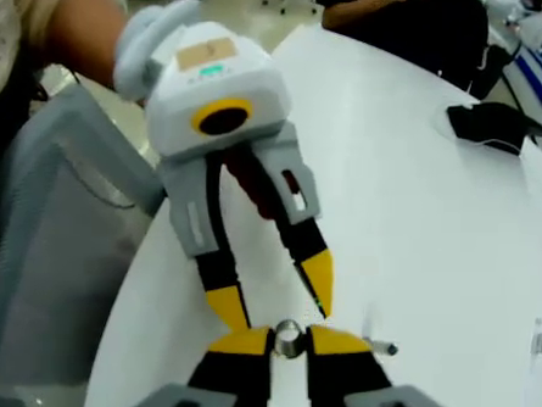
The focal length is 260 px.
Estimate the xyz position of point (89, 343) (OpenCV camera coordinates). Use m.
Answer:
(-0.240, 0.178, 0.234)

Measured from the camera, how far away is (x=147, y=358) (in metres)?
0.195

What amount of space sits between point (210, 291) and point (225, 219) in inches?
4.69

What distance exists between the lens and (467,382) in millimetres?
184

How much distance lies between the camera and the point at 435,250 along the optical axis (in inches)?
10.28

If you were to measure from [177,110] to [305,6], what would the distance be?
296.3 cm

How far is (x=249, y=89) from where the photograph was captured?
0.100 meters

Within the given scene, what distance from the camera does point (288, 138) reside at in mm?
153

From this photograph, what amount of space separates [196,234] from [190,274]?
10.6cm

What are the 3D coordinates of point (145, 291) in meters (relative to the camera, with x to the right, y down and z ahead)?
(-0.127, 0.087, 0.225)

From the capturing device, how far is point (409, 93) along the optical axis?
0.392 meters

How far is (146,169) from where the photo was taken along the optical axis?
0.249m

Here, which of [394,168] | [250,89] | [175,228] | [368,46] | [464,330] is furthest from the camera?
[368,46]

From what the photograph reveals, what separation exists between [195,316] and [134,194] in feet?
0.464

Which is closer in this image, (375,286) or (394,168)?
(375,286)

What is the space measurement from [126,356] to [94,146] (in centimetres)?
20.4

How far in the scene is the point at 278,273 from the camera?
24.3cm

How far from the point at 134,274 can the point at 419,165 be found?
0.382 metres

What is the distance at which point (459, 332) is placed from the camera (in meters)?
0.215

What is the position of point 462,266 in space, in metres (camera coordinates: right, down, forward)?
(0.241, 0.080, 0.252)

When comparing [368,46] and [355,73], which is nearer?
[355,73]

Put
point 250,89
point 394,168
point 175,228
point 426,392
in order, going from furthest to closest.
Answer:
point 394,168
point 426,392
point 175,228
point 250,89

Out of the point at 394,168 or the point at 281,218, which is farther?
the point at 394,168
